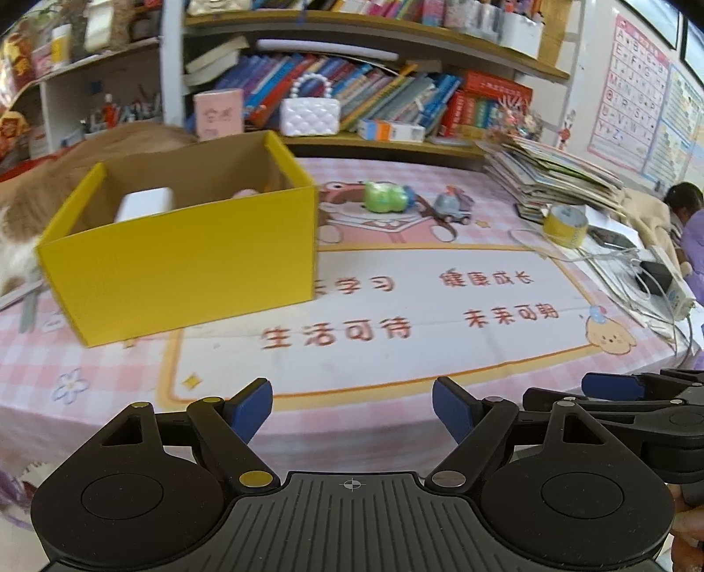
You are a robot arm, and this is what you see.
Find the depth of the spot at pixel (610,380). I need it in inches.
Around 6.6 in.
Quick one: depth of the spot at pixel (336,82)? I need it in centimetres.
About 61.5 cm from the camera.
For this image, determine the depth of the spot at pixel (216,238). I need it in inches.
Close to 9.1 in.
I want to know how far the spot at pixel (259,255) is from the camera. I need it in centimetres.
Around 25.8 cm.
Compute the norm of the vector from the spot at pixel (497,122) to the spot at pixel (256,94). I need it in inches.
Straight line: 23.0 in.
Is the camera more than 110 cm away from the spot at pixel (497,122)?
no
